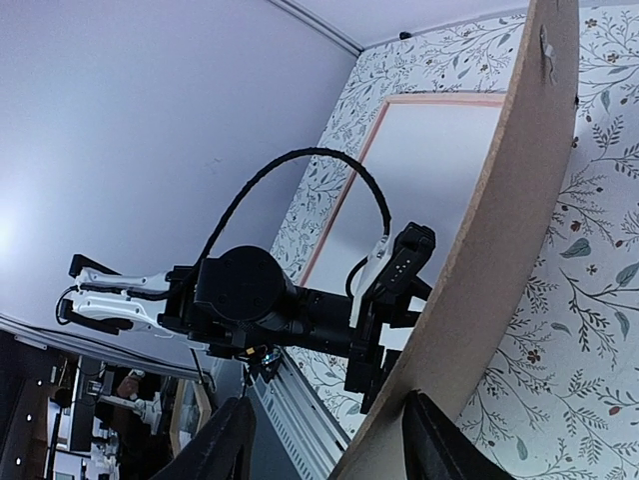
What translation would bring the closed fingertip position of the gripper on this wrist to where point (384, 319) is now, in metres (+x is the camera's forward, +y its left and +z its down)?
(0.199, -0.055, 0.019)

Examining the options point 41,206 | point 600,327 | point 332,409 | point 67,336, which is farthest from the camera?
point 67,336

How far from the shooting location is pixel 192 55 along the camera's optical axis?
0.679 m

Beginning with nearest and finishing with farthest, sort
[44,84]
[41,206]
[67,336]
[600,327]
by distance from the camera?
1. [600,327]
2. [44,84]
3. [41,206]
4. [67,336]

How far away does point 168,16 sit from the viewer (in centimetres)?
62.2

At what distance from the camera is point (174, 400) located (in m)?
1.172

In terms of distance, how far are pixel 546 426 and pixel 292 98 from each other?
0.840 m

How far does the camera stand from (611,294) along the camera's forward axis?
230 millimetres

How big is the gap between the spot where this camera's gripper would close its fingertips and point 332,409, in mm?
446

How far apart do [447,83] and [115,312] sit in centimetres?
58.9

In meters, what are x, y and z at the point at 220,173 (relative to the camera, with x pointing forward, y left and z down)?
(0.793, 0.246, -0.157)

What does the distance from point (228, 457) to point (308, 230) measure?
2.165ft

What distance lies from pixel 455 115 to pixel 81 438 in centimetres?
130.6

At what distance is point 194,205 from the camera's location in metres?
0.784

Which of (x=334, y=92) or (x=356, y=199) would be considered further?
(x=334, y=92)

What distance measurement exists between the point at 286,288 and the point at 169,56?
0.695m

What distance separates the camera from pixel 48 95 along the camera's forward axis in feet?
1.794

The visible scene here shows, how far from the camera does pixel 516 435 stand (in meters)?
0.258

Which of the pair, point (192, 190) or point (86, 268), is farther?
point (192, 190)

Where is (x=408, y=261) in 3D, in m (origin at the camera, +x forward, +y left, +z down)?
(0.244, -0.064, 0.017)

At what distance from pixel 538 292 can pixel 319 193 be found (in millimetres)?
518

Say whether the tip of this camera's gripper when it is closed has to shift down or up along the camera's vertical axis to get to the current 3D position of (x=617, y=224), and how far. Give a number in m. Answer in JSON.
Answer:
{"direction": "up", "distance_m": 0.065}

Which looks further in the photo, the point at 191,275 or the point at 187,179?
the point at 187,179

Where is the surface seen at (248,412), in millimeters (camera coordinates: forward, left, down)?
(99, 24, 56)

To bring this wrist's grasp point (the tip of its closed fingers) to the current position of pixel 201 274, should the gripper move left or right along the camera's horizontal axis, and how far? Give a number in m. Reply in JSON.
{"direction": "left", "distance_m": 0.091}

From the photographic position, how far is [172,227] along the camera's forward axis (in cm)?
77.3

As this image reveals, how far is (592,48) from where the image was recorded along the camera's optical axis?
28.7 cm
